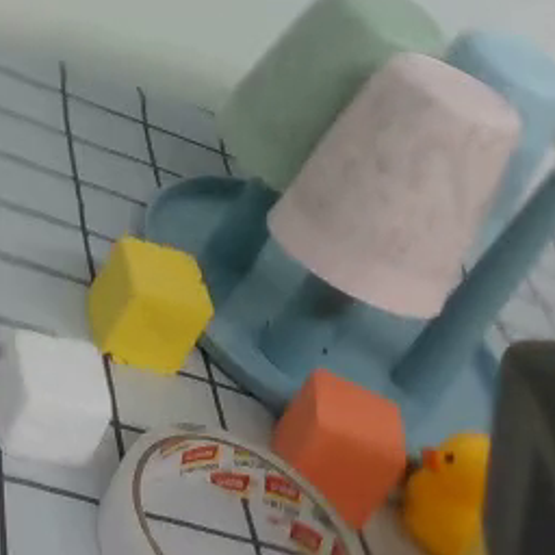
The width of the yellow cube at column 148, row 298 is 0.04m.
